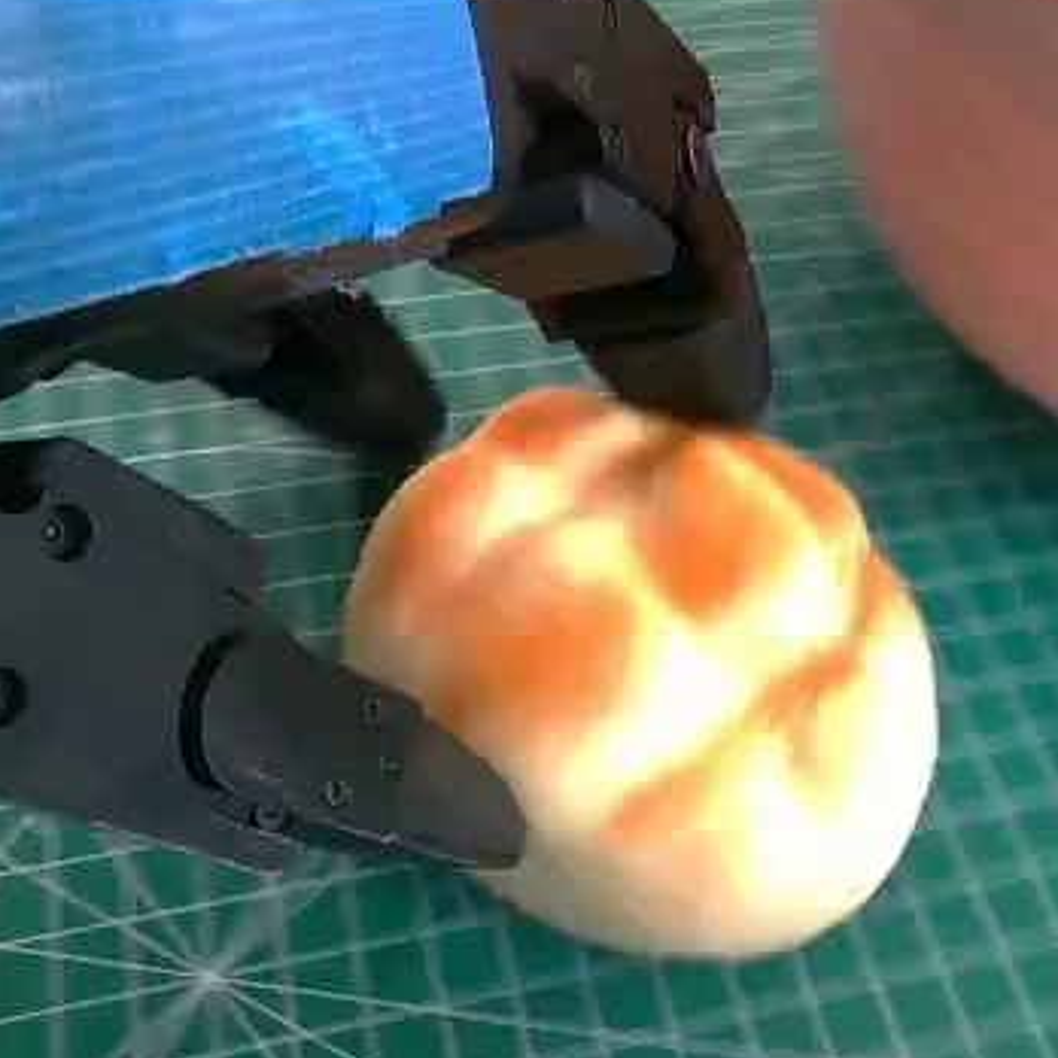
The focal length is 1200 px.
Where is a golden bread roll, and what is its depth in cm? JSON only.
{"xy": [652, 612], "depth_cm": 14.2}
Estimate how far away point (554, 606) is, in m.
0.143
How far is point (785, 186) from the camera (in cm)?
26.1
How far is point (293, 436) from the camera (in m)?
0.214
